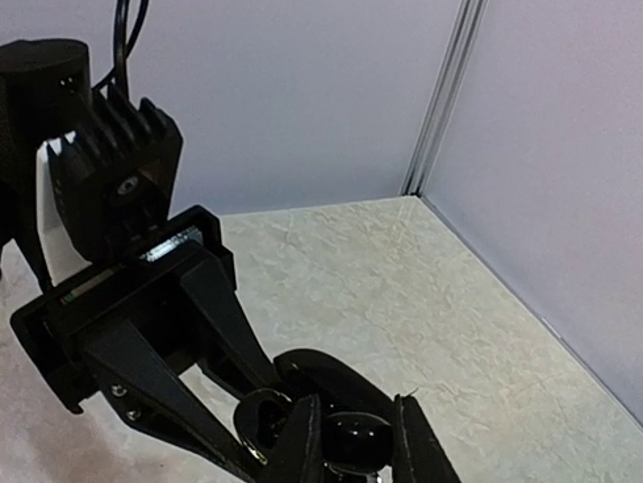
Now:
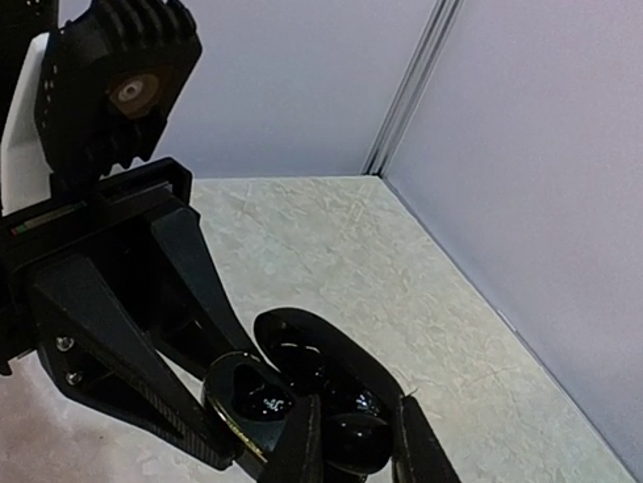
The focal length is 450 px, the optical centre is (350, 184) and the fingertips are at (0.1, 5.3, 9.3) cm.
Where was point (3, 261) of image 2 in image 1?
[57, 329]
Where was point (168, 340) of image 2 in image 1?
[214, 370]
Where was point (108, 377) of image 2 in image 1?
[156, 415]
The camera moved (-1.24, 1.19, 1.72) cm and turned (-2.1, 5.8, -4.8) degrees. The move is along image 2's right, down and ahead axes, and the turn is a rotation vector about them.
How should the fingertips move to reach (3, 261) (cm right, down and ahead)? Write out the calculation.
In image 1: (57, 329)
Lens distortion: too large to triangulate
Depth ≈ 10.7 cm
Right of the camera ≈ -10.6 cm
Down from the camera ≈ 2.3 cm
Offset = (right, down, depth) − fingertips = (-10.6, 2.3, 10.7) − (0.1, 5.3, 9.3) = (-10.7, -3.0, 1.4) cm
Is that point where the fingertips would close? no
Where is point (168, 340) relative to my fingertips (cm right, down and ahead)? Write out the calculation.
In image 1: (214, 370)
Lens distortion: too large to triangulate
Depth ≈ 16.5 cm
Right of the camera ≈ -7.4 cm
Down from the camera ≈ 6.3 cm
Offset = (right, down, depth) − fingertips = (-7.4, 6.3, 16.5) − (0.1, 5.3, 9.3) = (-7.5, 1.0, 7.2) cm
Is that point where the fingertips would close? no
